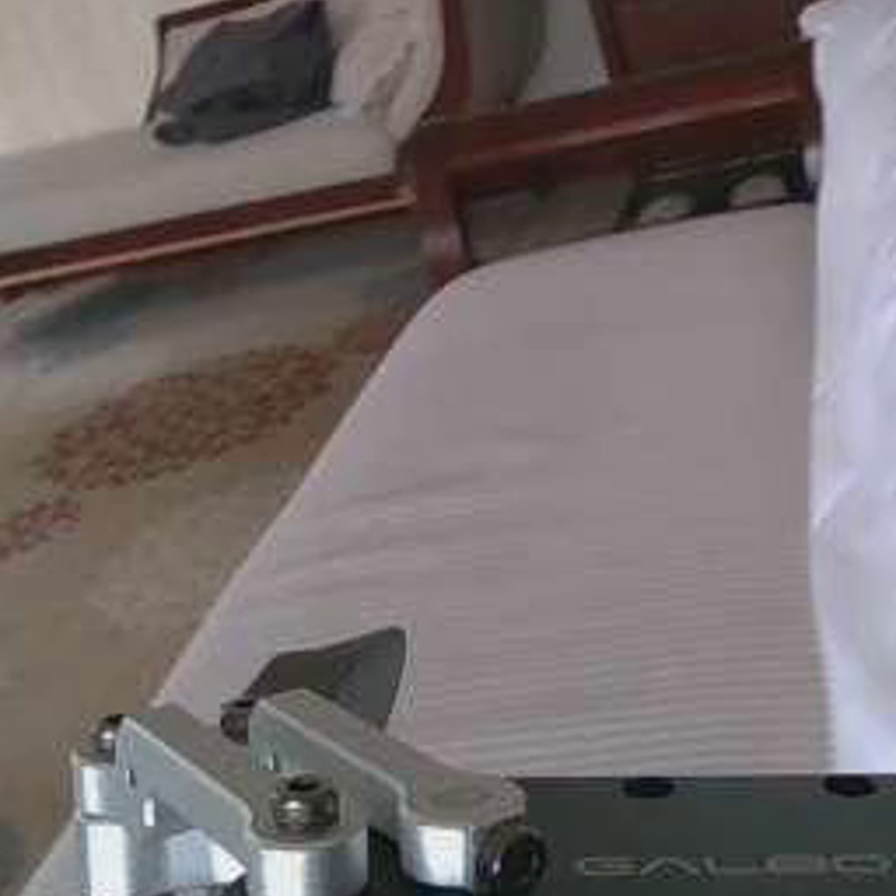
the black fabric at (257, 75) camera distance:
298.7 cm
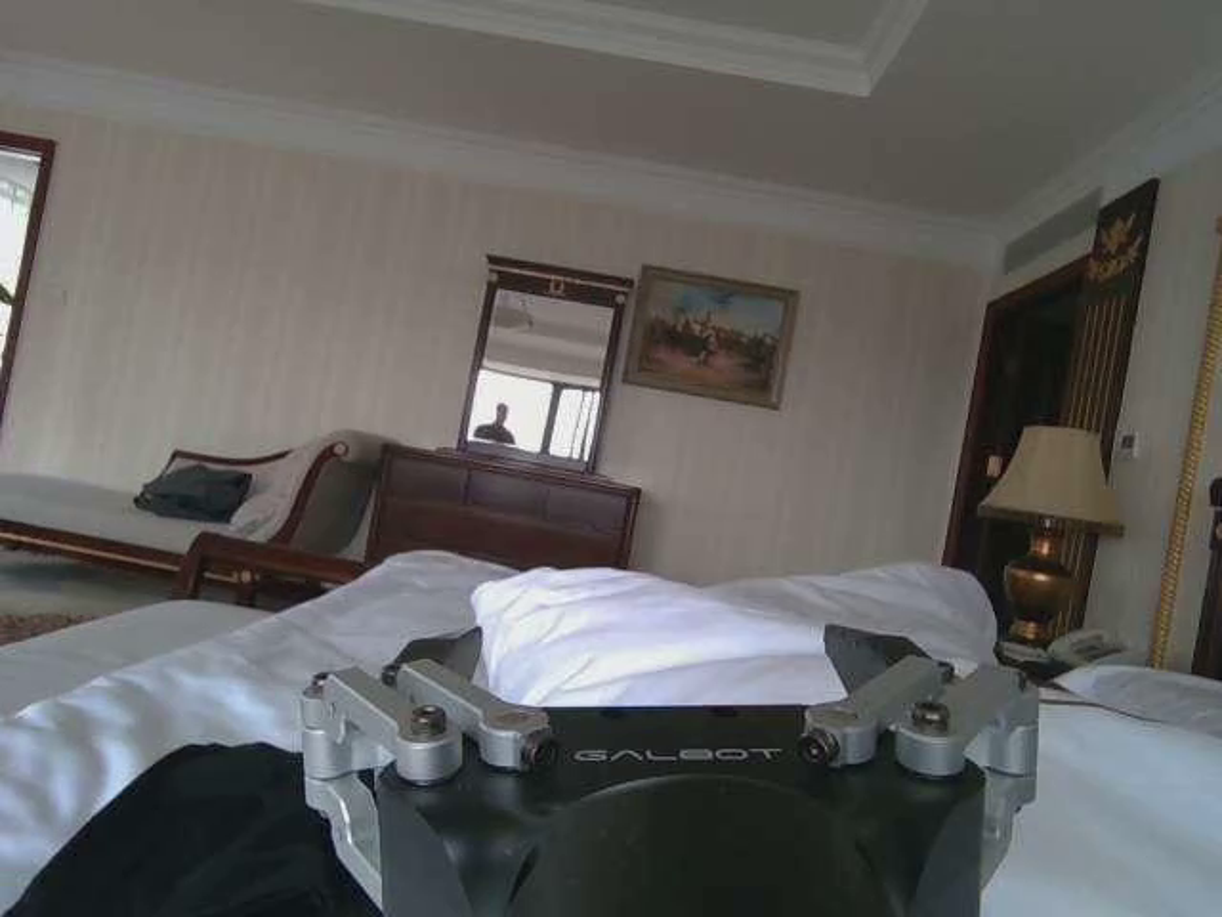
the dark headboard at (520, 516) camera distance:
331.9 cm
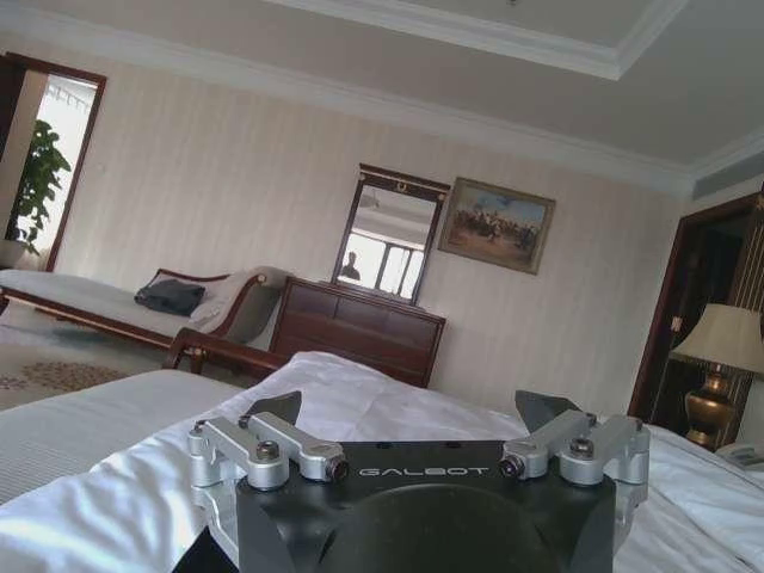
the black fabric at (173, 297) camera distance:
330.9 cm
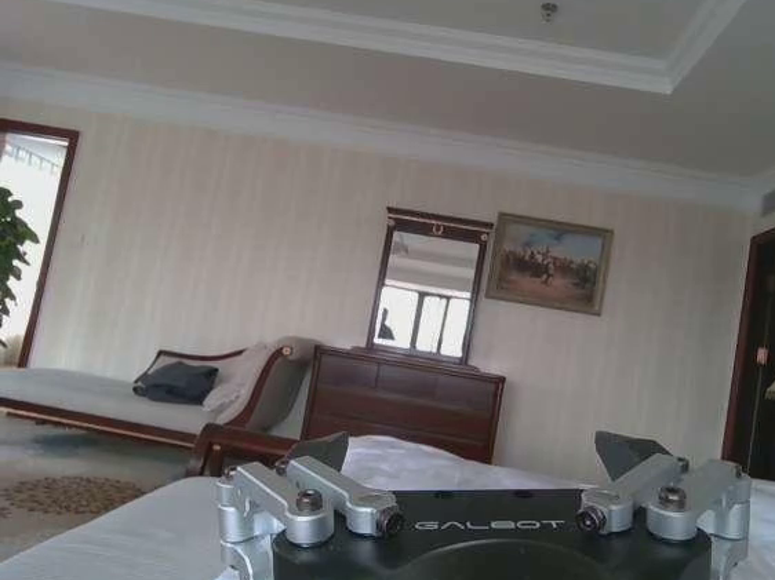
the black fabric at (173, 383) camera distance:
318.7 cm
